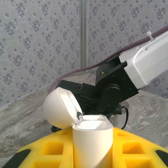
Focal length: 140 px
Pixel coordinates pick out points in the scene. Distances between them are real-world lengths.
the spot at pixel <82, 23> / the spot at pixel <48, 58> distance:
315 millimetres.
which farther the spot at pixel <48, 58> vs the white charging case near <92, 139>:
The spot at pixel <48, 58>.
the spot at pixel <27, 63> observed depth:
633 millimetres.
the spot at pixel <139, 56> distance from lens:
201 millimetres.
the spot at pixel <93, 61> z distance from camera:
924 millimetres.
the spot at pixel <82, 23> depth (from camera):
831 millimetres.
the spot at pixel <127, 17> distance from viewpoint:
692 millimetres.
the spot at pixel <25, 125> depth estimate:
488 millimetres.
